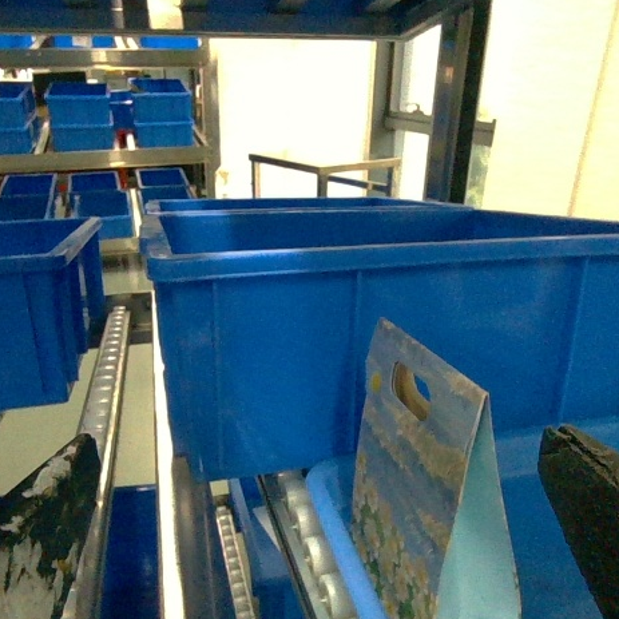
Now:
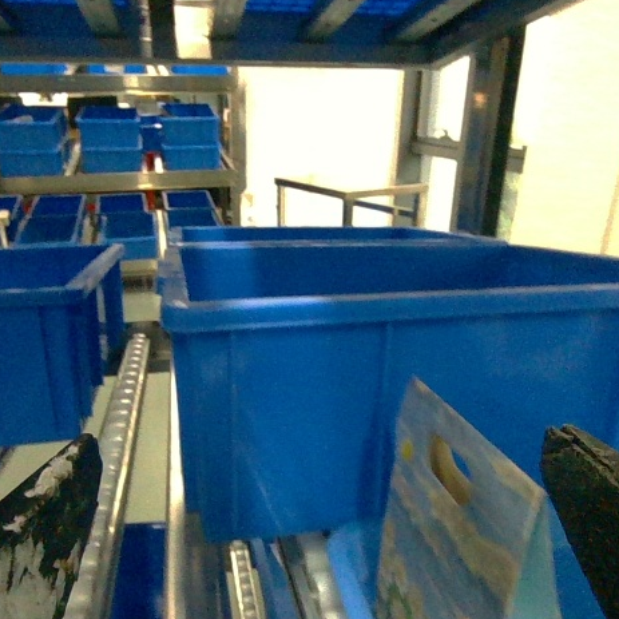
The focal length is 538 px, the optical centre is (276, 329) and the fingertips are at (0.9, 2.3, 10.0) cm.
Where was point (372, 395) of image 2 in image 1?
[344, 339]
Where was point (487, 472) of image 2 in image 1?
[443, 386]
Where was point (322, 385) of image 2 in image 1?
[299, 330]
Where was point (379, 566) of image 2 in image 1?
[353, 493]
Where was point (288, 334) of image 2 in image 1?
[266, 284]
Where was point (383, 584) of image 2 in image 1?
[357, 508]
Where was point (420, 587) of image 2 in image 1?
[388, 501]
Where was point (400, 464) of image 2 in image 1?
[370, 397]
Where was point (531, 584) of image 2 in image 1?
[478, 475]
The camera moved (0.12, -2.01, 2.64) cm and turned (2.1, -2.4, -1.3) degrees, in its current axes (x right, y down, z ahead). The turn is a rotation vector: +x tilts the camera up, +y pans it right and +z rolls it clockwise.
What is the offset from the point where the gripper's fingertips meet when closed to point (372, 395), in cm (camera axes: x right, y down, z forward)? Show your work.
Match in image 1: (344, 339)
Lens distortion: small
With the camera's turn undone = (344, 339) rotated by (-2.1, 2.4, 1.3) degrees = (367, 361)
Shift in y = 361 - 395 = -34 px
Pixels from centre = 361 - 329 = 32 px
Depth = (focal length * move down - pixels from centre * move ahead) / shift = (538 * (-2.01) - 32 * 2.64) / (-34) = (-1081.38 - 84.48) / (-34) = -1165.86 / (-34) = 34.3 cm
Right of the camera = (x - centre x) * depth / focal length = (372 - 276) * 34.3 / 538 = 6.1 cm
Down from the camera = (y - centre y) * depth / focal length = (395 - 329) * 34.3 / 538 = 4.2 cm
Offset = (right, down, depth) - fingertips = (6.1, 4.2, 34.3) - (0.9, 2.3, 10.0) = (5.2, 1.9, 24.3) cm
Between the fingers? no
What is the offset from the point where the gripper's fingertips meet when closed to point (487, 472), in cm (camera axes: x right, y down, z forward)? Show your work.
Match in image 1: (443, 386)
Lens distortion: small
With the camera's turn undone = (443, 386) rotated by (-2.1, 2.4, 1.3) degrees = (467, 411)
Shift in y = 411 - 472 = -61 px
Pixels from centre = 411 - 329 = 82 px
Depth = (focal length * move down - pixels from centre * move ahead) / shift = (538 * (-2.01) - 82 * 2.64) / (-61) = (-1081.38 - 216.48) / (-61) = -1297.86 / (-61) = 21.3 cm
Right of the camera: about 8.5 cm
Down from the camera: about 5.7 cm
Offset = (right, down, depth) - fingertips = (8.5, 5.7, 21.3) - (0.9, 2.3, 10.0) = (7.6, 3.4, 11.3) cm
Between the fingers? no
